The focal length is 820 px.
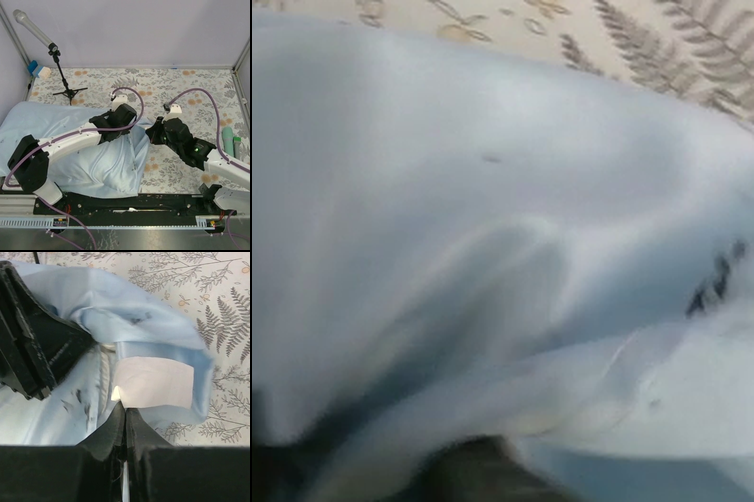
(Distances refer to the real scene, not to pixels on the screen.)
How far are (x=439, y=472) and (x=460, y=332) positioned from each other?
0.03m

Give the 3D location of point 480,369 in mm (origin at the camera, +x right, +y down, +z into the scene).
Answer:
(-4, 19, 132)

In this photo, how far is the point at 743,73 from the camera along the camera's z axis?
29.1 cm

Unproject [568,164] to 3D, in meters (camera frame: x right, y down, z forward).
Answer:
(0.011, -0.016, 0.155)

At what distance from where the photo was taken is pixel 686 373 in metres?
0.14

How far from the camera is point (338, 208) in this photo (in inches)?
5.41

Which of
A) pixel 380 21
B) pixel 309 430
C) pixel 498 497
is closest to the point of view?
pixel 498 497

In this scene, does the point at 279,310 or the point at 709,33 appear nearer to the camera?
the point at 279,310

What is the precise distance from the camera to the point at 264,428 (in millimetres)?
124

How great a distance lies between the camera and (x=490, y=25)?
0.884 feet

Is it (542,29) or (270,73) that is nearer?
(270,73)

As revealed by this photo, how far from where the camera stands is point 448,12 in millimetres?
266

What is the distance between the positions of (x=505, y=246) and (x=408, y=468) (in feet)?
0.13

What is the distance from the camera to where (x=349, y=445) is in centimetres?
12.4

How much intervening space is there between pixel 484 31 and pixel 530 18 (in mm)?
16

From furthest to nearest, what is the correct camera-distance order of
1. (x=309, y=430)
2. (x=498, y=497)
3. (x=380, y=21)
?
(x=380, y=21) → (x=309, y=430) → (x=498, y=497)

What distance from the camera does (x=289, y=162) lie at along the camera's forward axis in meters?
0.14

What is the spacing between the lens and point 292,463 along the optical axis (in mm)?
126

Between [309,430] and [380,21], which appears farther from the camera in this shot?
[380,21]

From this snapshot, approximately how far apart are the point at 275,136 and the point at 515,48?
0.14 meters

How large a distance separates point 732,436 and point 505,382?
4.6 centimetres

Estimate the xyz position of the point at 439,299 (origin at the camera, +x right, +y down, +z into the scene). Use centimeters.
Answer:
(-1.1, 0.8, 13.3)
